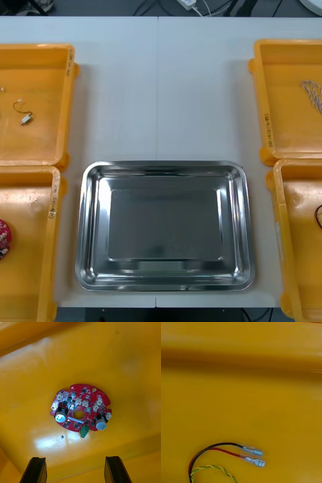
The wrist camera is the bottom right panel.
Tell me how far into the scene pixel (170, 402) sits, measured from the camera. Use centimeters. about 17.4 centimeters
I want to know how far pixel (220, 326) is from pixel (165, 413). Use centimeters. about 9.8 centimeters
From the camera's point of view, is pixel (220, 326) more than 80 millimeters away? yes
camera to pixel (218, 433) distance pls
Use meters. about 0.178 meters
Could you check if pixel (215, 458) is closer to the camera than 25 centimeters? yes
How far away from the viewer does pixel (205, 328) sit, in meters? about 0.103 meters
